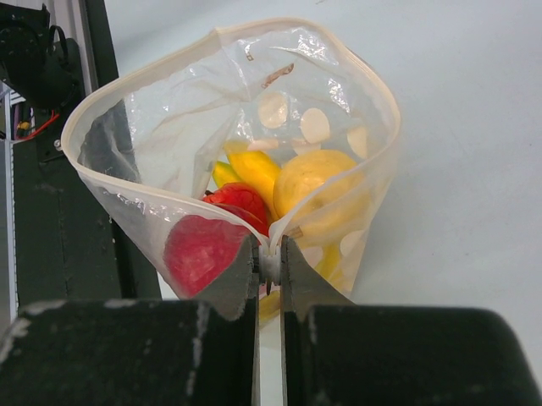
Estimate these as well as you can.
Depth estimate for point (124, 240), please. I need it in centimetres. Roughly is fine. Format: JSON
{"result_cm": 39}
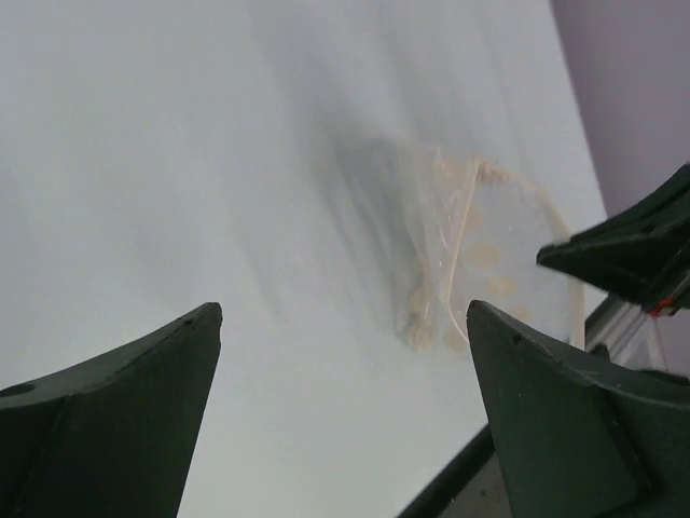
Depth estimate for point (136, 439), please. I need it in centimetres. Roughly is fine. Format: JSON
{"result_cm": 9}
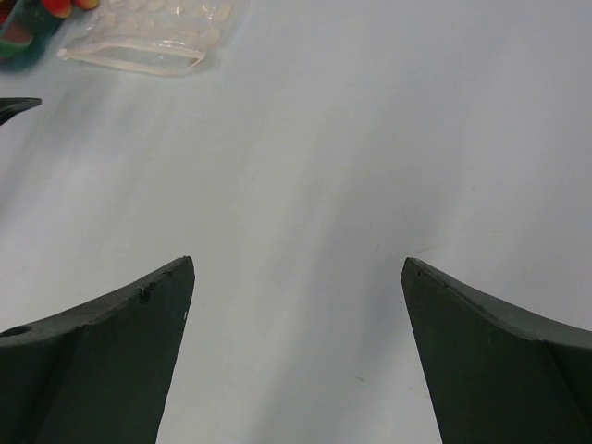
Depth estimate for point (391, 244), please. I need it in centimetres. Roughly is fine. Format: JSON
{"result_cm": 37}
